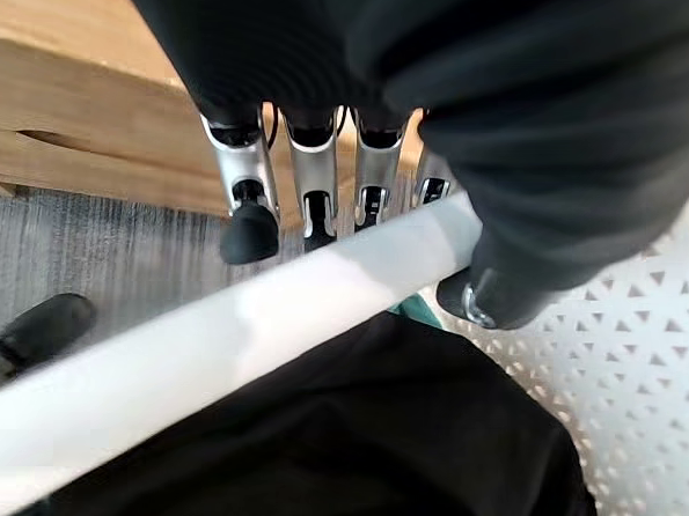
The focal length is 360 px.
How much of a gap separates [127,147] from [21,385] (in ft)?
0.943

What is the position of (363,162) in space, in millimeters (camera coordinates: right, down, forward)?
(8, -38, 149)

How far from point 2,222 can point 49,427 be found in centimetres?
59.2

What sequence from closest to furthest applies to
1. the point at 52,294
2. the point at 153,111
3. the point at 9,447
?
1. the point at 9,447
2. the point at 153,111
3. the point at 52,294

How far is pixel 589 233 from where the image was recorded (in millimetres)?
64

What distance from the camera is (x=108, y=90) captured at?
9.14 inches

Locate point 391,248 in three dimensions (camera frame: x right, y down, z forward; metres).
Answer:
(0.015, -0.003, 0.110)

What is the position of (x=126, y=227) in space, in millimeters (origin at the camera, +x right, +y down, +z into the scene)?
(-336, -46, 583)

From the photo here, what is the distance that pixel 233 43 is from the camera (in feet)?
0.218

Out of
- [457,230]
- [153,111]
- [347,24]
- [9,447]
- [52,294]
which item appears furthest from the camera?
[52,294]

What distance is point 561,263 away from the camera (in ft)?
0.240

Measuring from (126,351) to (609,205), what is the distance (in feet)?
0.355

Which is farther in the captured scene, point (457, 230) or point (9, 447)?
point (457, 230)

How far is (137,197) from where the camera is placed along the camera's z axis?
515 mm

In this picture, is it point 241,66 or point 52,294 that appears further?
point 52,294

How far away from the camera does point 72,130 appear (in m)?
0.294

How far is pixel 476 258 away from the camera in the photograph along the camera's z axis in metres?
0.091

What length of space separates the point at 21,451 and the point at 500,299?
0.385 ft

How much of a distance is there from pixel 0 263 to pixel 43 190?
11.4 centimetres

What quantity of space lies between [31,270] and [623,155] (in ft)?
2.206

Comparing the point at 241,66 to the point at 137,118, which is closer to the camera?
the point at 241,66

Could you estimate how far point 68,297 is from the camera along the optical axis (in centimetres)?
52.6

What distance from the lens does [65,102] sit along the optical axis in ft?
0.821
